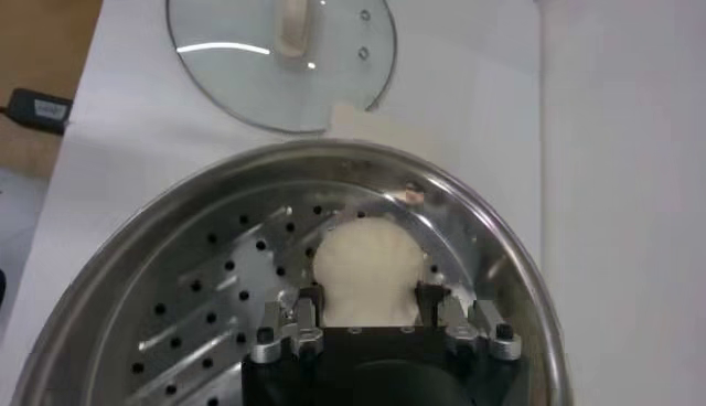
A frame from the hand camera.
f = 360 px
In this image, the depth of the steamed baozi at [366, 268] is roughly 22.9cm.
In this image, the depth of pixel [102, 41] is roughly 39.5cm.
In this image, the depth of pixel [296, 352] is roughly 14.5cm.
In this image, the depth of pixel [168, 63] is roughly 41.1cm.
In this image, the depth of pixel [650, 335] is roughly 37.8cm.
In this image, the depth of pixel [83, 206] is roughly 36.0cm.
